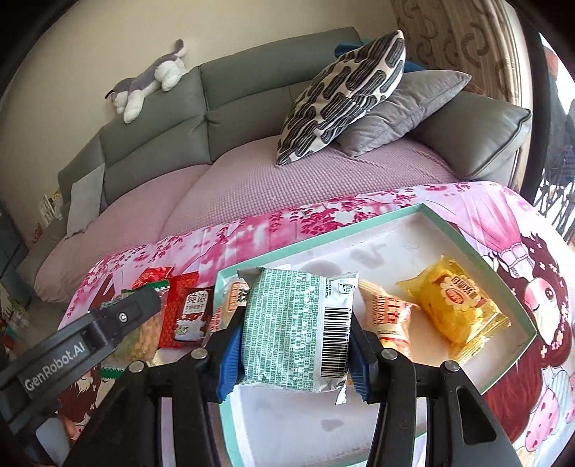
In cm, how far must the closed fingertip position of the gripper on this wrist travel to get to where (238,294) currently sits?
7.3

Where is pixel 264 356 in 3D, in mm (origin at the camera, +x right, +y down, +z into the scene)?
(-12, 45, 88)

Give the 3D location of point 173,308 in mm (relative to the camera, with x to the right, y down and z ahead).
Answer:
(-157, 72, 257)

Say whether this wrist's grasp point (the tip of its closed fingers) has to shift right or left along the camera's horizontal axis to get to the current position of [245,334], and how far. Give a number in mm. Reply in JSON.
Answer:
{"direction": "left", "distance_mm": 21}

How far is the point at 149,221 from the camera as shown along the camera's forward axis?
545 millimetres

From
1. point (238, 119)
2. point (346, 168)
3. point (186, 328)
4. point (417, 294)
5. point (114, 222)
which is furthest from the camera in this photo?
point (238, 119)

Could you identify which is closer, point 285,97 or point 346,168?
point 346,168

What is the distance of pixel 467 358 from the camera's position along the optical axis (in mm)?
120

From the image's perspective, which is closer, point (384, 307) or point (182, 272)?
point (384, 307)

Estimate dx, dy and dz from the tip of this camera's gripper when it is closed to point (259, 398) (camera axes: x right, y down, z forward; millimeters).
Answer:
(-30, 92, 35)

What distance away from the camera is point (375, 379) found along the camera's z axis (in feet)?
0.218

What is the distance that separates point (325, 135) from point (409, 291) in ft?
1.220

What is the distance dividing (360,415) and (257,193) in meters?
0.406

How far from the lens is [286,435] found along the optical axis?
0.446 ft

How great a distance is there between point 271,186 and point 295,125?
0.524 feet

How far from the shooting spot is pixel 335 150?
1.490ft

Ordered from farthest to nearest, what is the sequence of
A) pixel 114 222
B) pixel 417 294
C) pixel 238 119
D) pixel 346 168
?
1. pixel 238 119
2. pixel 114 222
3. pixel 346 168
4. pixel 417 294

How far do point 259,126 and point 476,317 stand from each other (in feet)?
2.890

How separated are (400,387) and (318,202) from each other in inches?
13.45

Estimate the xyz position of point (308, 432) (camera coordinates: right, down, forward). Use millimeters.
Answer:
(14, 144, 135)

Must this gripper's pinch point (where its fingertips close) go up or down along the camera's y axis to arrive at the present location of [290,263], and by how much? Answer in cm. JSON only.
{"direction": "up", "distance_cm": 2.5}

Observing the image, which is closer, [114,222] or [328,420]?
[328,420]

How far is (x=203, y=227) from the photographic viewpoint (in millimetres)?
404

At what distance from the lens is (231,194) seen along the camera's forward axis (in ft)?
1.472

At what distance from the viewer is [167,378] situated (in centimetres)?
6.4

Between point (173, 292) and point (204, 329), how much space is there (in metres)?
0.101

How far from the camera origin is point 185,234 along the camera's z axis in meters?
0.399
